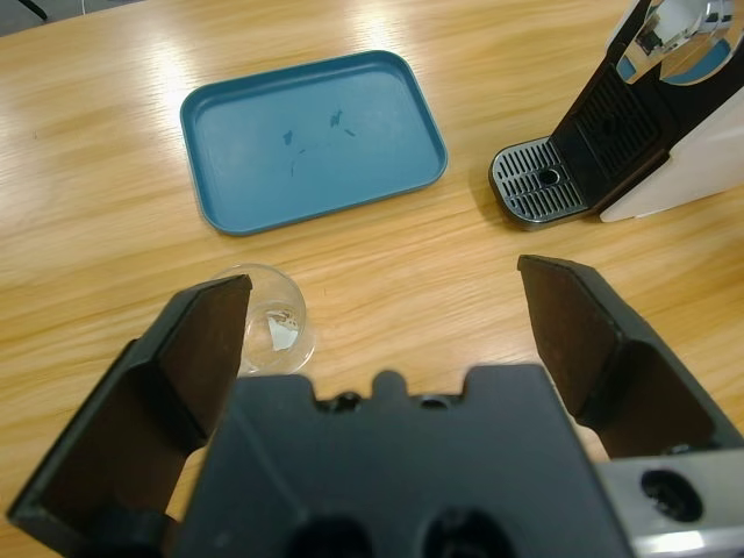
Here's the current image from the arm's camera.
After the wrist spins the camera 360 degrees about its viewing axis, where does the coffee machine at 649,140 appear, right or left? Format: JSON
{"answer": "right"}
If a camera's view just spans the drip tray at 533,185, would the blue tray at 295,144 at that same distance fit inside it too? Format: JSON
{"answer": "no"}
